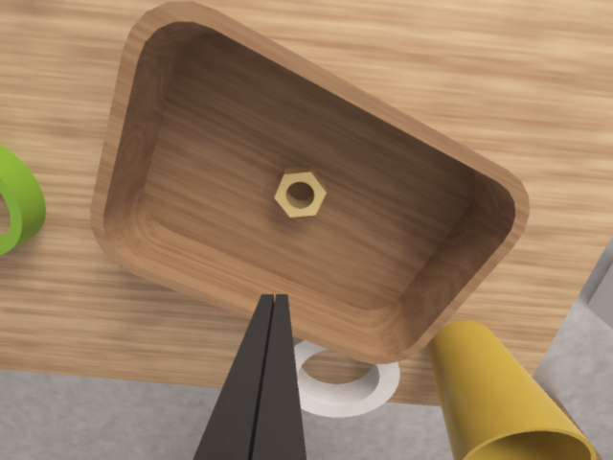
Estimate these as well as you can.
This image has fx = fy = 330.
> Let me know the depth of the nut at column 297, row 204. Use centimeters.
Looks like 24.0 cm.
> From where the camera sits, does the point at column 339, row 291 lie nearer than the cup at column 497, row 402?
no
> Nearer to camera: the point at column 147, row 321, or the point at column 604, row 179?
The point at column 604, row 179 is closer.
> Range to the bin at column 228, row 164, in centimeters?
Approximately 23.8 cm.
